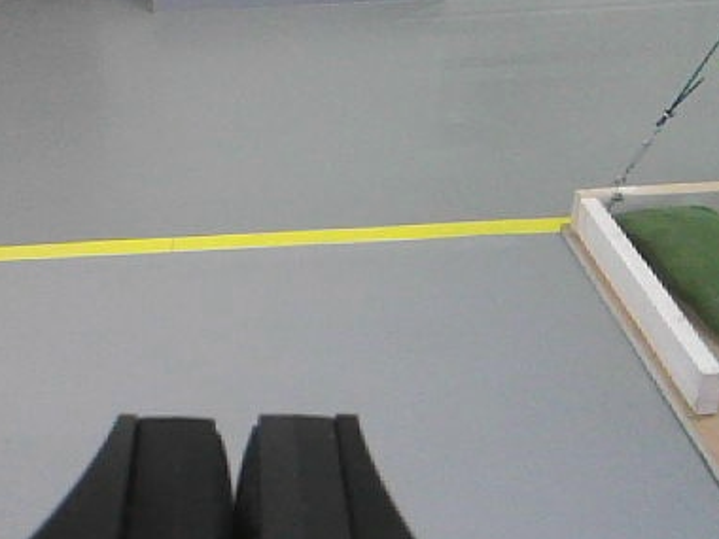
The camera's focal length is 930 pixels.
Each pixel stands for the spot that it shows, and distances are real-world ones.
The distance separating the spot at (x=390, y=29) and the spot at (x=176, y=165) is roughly ninety-eight centimetres.
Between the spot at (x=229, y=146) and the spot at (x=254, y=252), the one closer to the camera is the spot at (x=254, y=252).
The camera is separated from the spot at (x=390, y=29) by two hundred seventy-five centimetres.
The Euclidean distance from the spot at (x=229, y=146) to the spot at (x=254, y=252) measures forty-six centimetres.
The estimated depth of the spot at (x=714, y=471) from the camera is one hundred thirty-one centimetres.
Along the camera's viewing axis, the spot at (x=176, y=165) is two hundred five centimetres out.
